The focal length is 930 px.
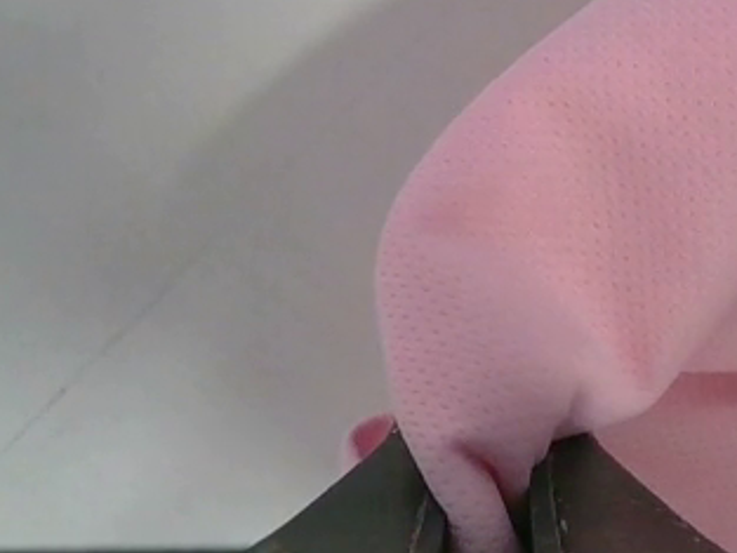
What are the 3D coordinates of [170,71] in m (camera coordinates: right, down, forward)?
(-0.036, -0.038, 0.180)

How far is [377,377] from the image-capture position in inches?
7.95

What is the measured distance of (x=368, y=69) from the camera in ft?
0.59

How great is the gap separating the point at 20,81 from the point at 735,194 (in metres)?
0.13

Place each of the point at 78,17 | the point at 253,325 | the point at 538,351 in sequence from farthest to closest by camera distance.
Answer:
the point at 253,325 → the point at 78,17 → the point at 538,351

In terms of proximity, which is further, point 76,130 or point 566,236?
point 76,130

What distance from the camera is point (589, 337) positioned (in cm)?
11.0

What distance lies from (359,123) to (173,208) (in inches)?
1.59

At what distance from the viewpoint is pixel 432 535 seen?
3.22 inches

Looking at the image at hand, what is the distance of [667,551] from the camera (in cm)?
7.4

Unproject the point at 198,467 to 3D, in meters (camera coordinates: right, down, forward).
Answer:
(-0.036, 0.042, 0.209)

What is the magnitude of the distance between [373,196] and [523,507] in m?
0.10

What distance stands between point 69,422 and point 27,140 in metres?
0.06

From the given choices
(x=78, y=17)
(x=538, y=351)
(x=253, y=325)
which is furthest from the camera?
(x=253, y=325)

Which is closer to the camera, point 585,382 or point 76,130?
point 585,382

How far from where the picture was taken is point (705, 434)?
6.42 inches

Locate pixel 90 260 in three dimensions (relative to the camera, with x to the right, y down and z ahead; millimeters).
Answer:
(-54, -3, 193)

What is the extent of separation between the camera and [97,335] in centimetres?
19.9

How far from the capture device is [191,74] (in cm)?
18.0

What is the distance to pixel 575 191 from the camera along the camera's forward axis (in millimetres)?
111

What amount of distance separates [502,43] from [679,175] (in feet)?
0.24
